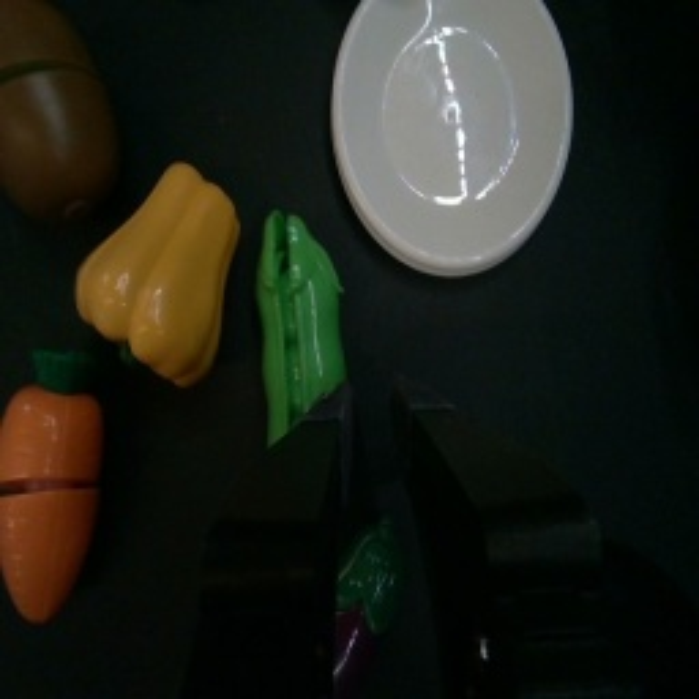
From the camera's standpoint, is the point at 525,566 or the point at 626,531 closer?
the point at 525,566

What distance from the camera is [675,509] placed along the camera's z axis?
0.630 ft

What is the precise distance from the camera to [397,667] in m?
0.184

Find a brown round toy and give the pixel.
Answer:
[50,105]

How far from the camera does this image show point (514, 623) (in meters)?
0.068

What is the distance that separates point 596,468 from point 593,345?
0.136 feet

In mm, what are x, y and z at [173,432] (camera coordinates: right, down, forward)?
(-77, 27, 187)

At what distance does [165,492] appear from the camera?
0.186 metres

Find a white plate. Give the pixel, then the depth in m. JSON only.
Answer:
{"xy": [465, 132], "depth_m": 0.190}

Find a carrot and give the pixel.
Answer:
[50,479]

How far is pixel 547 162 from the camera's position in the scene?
18.7cm

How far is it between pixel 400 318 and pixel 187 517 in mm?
114

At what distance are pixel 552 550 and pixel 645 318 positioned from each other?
164 mm

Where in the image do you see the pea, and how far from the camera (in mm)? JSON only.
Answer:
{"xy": [293, 323], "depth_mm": 165}

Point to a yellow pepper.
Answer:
(162,268)

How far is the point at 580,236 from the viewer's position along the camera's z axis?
0.638 ft

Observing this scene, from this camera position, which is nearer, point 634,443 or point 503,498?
point 503,498

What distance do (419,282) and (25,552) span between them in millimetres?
169

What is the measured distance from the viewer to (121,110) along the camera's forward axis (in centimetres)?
19.1

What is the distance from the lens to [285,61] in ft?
0.633

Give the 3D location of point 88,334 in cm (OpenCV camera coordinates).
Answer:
(-11.4, -0.5, 18.7)
